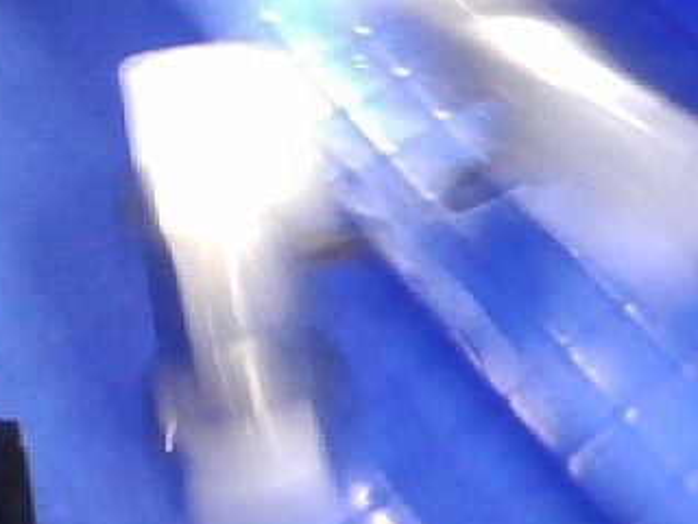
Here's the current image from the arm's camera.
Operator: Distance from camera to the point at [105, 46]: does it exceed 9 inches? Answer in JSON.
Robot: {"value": true}
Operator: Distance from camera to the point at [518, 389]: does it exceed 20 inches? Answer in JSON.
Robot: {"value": false}
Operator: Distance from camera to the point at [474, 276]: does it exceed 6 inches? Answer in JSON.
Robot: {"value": true}
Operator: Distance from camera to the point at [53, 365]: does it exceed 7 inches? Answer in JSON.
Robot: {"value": true}
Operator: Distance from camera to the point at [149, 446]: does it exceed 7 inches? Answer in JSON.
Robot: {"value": true}
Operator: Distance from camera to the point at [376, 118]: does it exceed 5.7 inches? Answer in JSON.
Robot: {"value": true}
